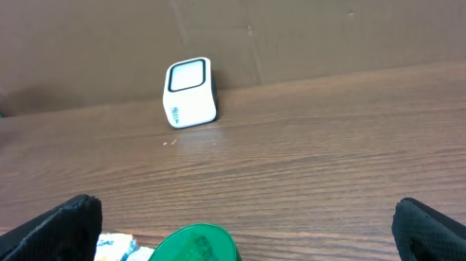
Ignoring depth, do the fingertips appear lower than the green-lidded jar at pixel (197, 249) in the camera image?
no
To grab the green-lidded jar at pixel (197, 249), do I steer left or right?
left
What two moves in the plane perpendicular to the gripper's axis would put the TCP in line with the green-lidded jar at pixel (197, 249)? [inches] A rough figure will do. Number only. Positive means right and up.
-1, -4
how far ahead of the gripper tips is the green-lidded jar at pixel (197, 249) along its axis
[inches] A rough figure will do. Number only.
3
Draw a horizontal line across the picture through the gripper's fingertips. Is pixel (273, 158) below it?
no
